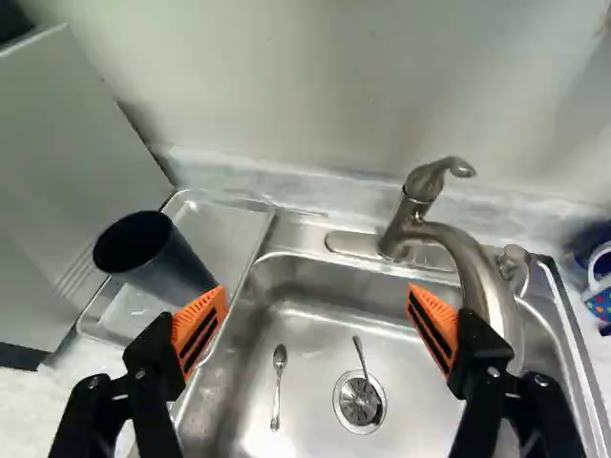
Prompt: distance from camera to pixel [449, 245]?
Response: The depth is 23.4cm.

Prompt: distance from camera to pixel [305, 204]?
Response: The depth is 50.6cm.

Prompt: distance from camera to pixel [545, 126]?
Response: The depth is 31.2cm.

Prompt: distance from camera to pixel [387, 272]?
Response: The depth is 42.6cm.

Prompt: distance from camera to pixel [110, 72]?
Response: The depth is 38.2cm.

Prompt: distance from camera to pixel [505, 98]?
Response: The depth is 29.7cm.

